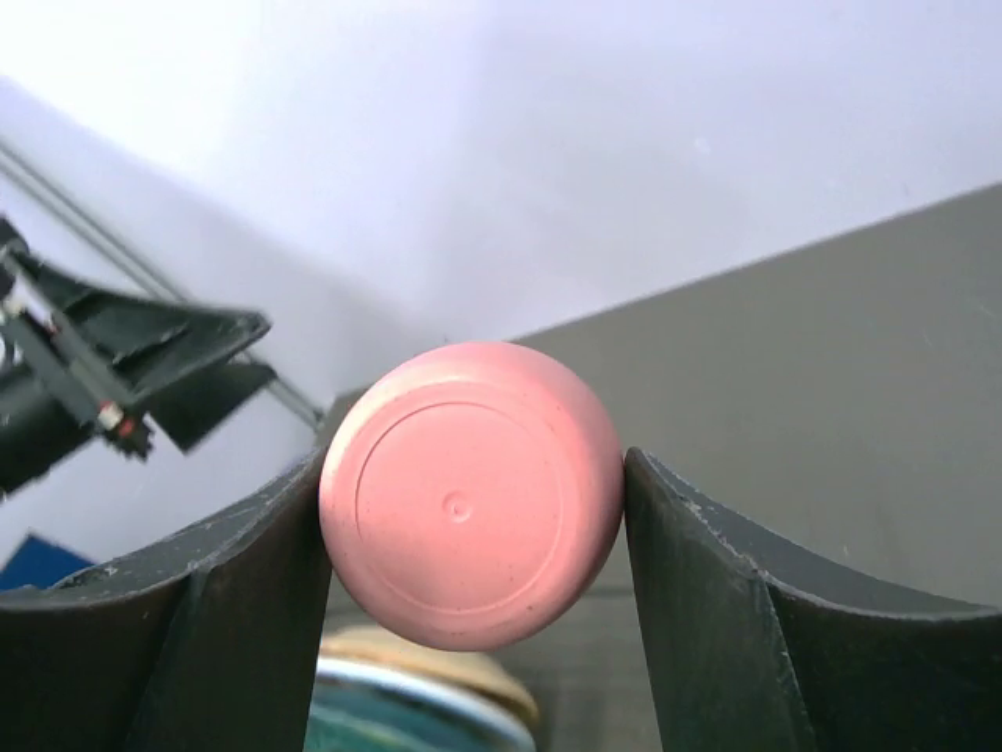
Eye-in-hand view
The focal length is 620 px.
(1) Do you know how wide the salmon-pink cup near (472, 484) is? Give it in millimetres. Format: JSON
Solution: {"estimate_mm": 58}
